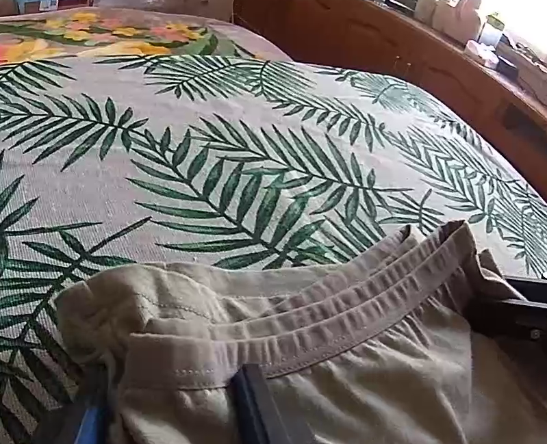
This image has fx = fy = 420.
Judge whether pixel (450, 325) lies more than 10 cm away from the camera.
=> Yes.
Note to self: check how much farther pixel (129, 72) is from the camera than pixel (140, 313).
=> Roughly 16.0 cm.
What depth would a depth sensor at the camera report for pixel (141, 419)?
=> Roughly 9.3 cm.
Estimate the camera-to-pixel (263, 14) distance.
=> Roughly 195.0 cm.
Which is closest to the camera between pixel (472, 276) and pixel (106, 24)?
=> Pixel (472, 276).
